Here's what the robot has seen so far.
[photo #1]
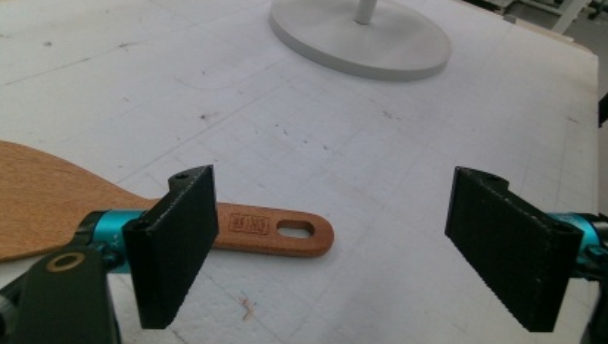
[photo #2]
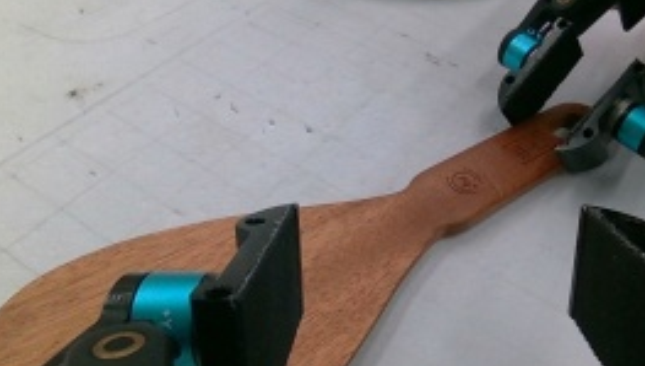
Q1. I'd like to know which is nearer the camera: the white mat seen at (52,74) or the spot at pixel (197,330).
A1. The spot at pixel (197,330)

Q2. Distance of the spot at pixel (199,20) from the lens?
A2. 253 mm

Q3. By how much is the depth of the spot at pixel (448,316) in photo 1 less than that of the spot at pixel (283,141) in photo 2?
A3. 44 mm

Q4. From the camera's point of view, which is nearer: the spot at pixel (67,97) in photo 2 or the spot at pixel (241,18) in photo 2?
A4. The spot at pixel (67,97) in photo 2

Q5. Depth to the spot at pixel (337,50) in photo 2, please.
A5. 243 mm

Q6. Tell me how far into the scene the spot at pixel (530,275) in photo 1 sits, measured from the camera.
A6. 71 mm

